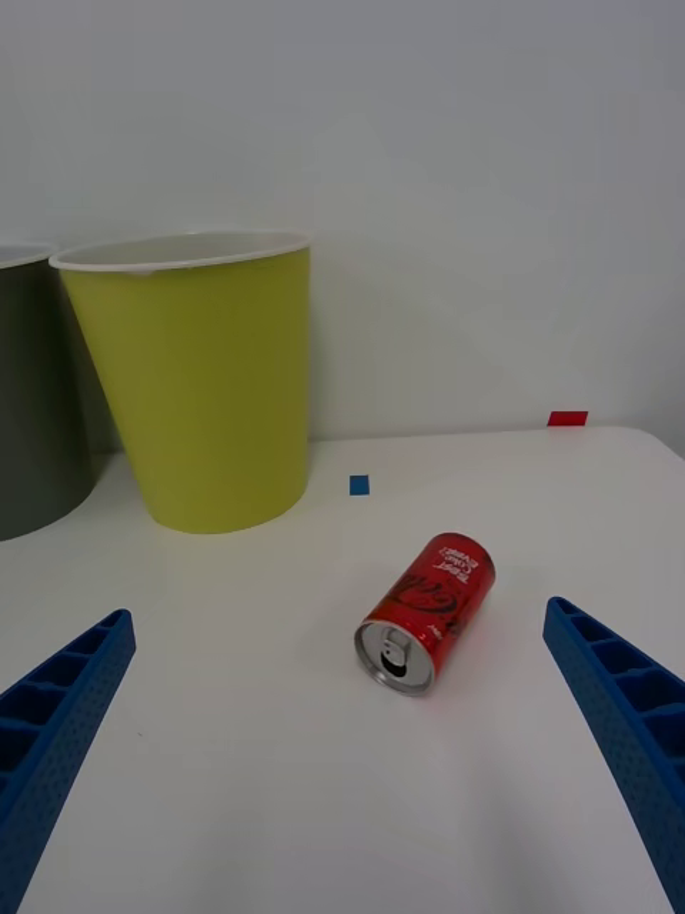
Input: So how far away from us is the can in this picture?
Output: Around 313 mm.
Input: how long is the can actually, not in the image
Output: Estimated 109 mm.
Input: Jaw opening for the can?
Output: I'd put it at 48 mm.
